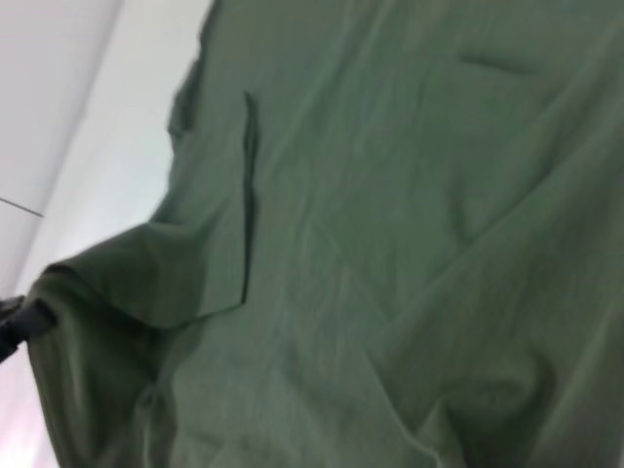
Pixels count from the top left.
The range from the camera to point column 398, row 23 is 35.5 cm.
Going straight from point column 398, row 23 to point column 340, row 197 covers 11.2 cm.
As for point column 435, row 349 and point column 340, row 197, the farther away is point column 340, row 197.
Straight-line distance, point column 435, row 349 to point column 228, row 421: 14.5 cm.
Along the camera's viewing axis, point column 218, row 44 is 57.1 cm out.
